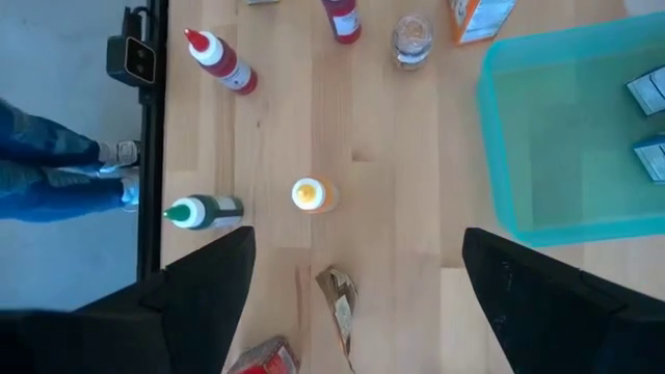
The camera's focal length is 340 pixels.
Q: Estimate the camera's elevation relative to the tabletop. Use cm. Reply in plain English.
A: It's 37.7 cm up.
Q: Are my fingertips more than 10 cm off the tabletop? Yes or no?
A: yes
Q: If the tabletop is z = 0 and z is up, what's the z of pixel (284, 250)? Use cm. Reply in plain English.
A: It's 0.0 cm up.
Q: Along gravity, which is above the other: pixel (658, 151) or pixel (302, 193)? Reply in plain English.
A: Pixel (302, 193) is higher.
